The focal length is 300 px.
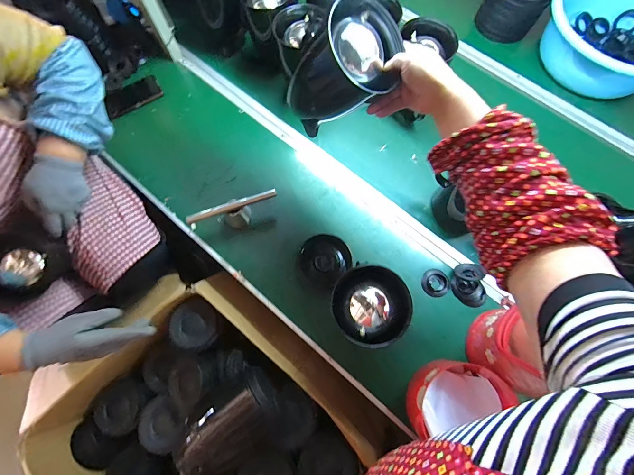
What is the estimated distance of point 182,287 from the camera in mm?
717

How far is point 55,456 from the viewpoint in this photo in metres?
0.64

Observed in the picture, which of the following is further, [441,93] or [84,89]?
[84,89]

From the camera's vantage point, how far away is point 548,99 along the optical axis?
84.6 centimetres

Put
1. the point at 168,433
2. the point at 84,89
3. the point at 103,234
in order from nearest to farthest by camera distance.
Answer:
the point at 84,89
the point at 103,234
the point at 168,433

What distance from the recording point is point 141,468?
672 mm

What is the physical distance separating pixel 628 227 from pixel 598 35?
2.582 feet

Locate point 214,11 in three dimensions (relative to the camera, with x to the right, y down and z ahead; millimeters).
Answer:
(-275, -607, 813)

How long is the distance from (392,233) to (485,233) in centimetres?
36.1

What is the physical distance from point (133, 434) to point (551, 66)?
4.786ft

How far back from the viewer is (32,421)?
0.63 metres

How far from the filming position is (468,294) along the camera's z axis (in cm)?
67.3

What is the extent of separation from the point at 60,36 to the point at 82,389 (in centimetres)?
73.3

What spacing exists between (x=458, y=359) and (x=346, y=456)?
313 mm

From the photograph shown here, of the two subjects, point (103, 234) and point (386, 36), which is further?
point (103, 234)

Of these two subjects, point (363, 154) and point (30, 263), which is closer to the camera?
point (30, 263)

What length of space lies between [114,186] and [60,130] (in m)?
0.18

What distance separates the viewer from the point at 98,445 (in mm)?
702

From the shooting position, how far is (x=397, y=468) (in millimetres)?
299

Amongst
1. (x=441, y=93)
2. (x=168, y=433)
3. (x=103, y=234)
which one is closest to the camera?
(x=441, y=93)

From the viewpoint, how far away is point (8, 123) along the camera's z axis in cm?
51.3

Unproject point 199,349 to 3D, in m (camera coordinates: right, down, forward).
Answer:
(-0.275, 0.262, 0.708)

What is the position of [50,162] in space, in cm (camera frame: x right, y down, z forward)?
(-44.9, -12.7, 51.2)
